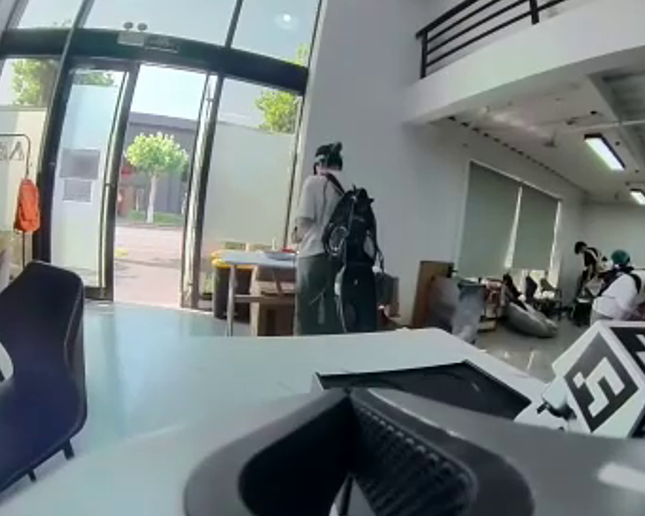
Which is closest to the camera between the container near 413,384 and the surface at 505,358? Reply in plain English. The container near 413,384 and the surface at 505,358 differ in depth, and the closer of them is the container near 413,384.
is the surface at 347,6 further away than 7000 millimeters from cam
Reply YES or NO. NO
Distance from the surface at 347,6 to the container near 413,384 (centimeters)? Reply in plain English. A string stretched from the container near 413,384 to the surface at 347,6 would measure 389.0 centimeters.
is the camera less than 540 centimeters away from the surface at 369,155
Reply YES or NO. YES
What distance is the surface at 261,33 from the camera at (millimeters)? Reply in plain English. The camera sees the surface at 261,33 at a depth of 2665 millimeters.
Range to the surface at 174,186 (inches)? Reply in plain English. The depth of the surface at 174,186 is 107.2 inches.
